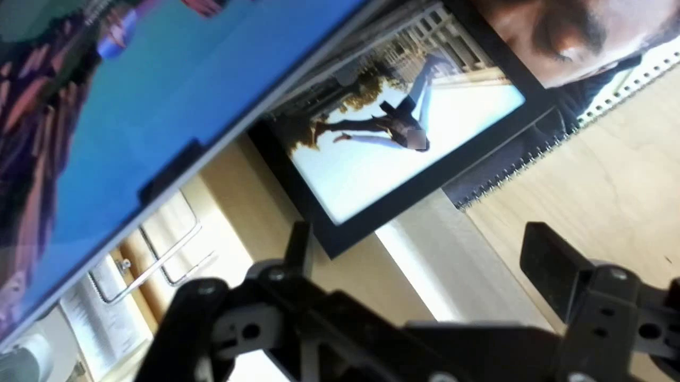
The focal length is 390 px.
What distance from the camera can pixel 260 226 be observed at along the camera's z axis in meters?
0.23

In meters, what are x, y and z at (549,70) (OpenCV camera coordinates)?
(0.181, -0.106, 0.342)

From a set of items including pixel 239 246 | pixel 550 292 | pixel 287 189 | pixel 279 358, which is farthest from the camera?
pixel 287 189

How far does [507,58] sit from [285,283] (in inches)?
10.21

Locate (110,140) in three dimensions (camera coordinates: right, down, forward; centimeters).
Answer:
(-9.8, -2.2, 16.4)

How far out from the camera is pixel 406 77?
0.29 m

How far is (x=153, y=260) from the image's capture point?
0.48m

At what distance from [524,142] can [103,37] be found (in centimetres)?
32.0

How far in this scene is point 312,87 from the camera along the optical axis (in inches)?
11.55

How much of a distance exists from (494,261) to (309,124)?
0.23 m

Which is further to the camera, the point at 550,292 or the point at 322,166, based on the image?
the point at 322,166

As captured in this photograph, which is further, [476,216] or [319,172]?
[476,216]

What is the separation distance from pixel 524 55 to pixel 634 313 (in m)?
0.31

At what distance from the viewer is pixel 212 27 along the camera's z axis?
5.79 inches

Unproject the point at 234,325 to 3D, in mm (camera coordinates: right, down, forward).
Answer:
(-31, 38, 111)

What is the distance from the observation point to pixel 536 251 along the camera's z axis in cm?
15.0

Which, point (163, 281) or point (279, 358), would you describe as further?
point (163, 281)

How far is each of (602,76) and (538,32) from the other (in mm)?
65

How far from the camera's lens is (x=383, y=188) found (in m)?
0.26

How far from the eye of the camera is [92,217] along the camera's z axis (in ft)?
0.52

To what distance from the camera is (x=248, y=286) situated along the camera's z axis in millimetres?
117

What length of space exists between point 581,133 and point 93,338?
622 mm

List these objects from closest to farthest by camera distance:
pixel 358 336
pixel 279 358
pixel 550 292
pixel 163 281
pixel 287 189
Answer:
pixel 358 336 → pixel 279 358 → pixel 550 292 → pixel 287 189 → pixel 163 281
